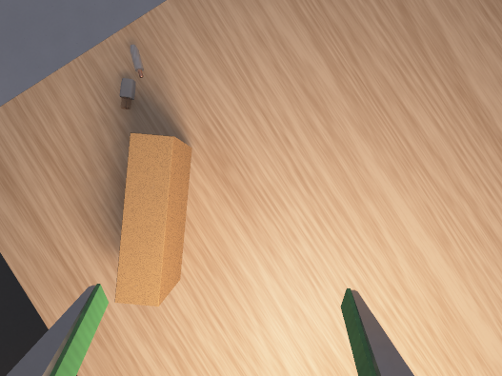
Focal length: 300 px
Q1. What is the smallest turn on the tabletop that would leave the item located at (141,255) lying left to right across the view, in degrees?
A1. 85 degrees

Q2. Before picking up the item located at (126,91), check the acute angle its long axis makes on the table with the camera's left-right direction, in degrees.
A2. 83 degrees

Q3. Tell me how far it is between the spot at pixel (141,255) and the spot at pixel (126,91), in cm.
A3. 23 centimeters

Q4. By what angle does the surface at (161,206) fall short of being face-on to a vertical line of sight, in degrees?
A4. 1 degree

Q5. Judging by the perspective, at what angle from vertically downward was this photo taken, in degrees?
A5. 1 degree

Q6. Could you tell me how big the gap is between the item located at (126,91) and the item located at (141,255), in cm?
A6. 6 centimeters

